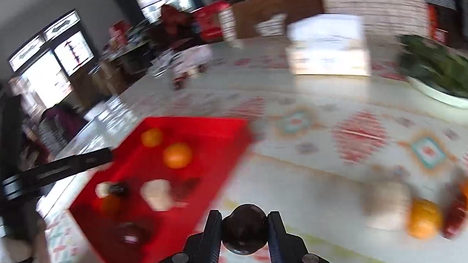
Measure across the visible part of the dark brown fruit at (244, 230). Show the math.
Real size ≈ 2.9 cm
Endpoints: (244, 203), (244, 255)
Size in pixels = 255 - 203 = 52 px
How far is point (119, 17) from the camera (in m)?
3.976
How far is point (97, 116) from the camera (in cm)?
70.3
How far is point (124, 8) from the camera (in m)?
3.988
